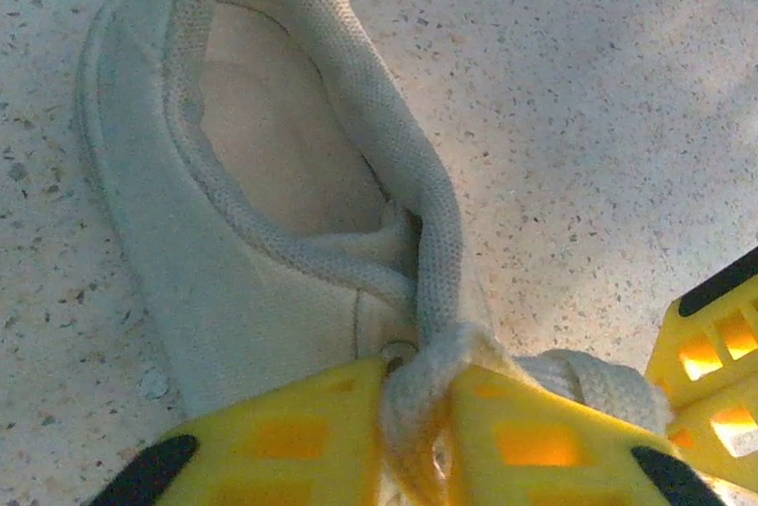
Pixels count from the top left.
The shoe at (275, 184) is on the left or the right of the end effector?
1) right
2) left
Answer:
2
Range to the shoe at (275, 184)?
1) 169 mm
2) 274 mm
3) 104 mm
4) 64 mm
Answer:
1
